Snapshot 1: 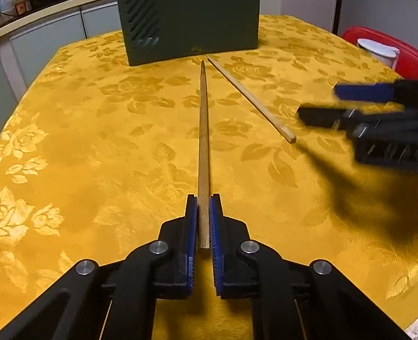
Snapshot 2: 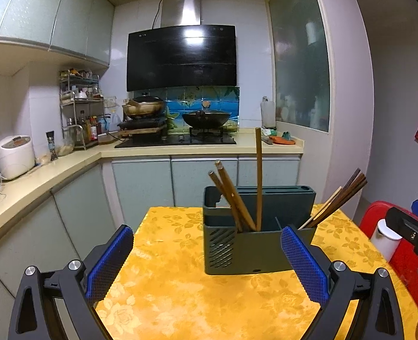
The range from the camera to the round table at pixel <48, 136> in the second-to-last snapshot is 20.4 cm.
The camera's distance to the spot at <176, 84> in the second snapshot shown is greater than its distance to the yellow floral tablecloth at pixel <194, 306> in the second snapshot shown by 98.9 cm.
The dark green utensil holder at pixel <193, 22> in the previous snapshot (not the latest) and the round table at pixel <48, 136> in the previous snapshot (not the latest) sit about 24.2 cm from each other.
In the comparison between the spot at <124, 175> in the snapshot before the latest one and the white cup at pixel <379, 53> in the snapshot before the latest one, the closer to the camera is the spot at <124, 175> in the snapshot before the latest one.
